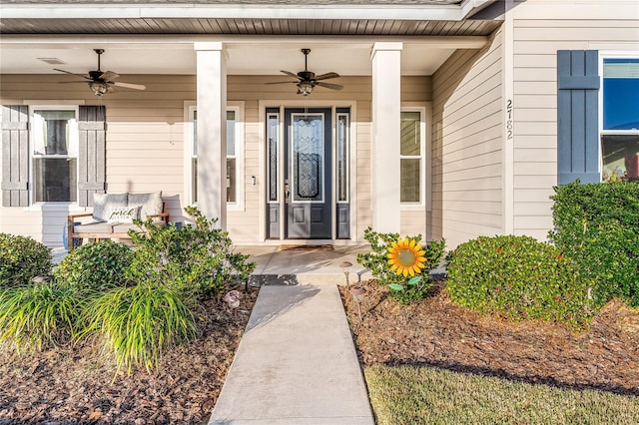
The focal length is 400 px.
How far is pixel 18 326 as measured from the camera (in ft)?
8.19

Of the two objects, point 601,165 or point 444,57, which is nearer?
point 601,165

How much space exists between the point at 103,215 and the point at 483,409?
214 inches

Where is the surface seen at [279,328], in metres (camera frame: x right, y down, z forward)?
(-0.30, 0.87, 3.01)

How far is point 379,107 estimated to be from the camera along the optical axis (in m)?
4.29

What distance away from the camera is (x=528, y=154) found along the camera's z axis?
3971 mm

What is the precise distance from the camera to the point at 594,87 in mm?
3885

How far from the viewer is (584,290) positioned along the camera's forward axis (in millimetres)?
2916

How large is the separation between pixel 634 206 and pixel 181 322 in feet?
10.9

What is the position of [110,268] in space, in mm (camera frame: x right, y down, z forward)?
(-1659, 447, 3207)

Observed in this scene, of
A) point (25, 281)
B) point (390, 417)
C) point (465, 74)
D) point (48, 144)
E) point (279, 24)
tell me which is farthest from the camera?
point (48, 144)

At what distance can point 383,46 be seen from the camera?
4270 millimetres

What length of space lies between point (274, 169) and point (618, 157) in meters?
4.29

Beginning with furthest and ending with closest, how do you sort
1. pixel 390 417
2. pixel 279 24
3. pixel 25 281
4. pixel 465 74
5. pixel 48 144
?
pixel 48 144
pixel 465 74
pixel 279 24
pixel 25 281
pixel 390 417

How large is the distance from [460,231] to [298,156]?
105 inches

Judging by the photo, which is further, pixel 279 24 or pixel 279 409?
pixel 279 24

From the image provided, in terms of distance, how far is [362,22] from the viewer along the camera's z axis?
3998 millimetres

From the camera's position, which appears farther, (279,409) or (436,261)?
(436,261)

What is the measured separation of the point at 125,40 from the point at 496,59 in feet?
12.7

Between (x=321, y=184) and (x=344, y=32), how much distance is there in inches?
99.2

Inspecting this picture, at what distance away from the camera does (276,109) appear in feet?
20.3

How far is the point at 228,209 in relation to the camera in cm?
610

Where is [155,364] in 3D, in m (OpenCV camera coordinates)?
(-0.96, 0.89, 2.36)
